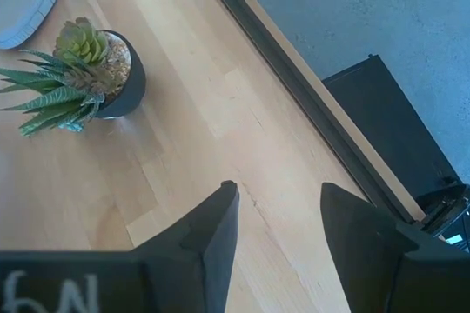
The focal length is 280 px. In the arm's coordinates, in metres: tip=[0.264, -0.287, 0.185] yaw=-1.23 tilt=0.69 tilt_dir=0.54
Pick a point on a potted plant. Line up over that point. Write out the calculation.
Potted plant: pixel (88, 78)
Going straight down, the gripper lands at: (290, 231)
Error right in the image ≈ -0.187 m
Error up in the image ≈ 0.138 m
Image right, in the arm's axes = (cos(yaw), sin(yaw)) = (cos(-1.23), sin(-1.23)) = (0.334, -0.942)
Image up, in the arm's axes = (-sin(yaw), cos(yaw)) = (0.942, 0.334)
Move = error right × image right + error up × image up = -0.187 × (0.334, -0.942) + 0.138 × (0.942, 0.334) = (0.068, 0.222) m
Goal = tip + move = (0.264, -0.287) + (0.068, 0.222) = (0.332, -0.065) m
Length of the move = √(0.068² + 0.222²) = 0.232 m
Lined up to begin with (within 0.02 m)? 0.232 ≥ 0.02, so no
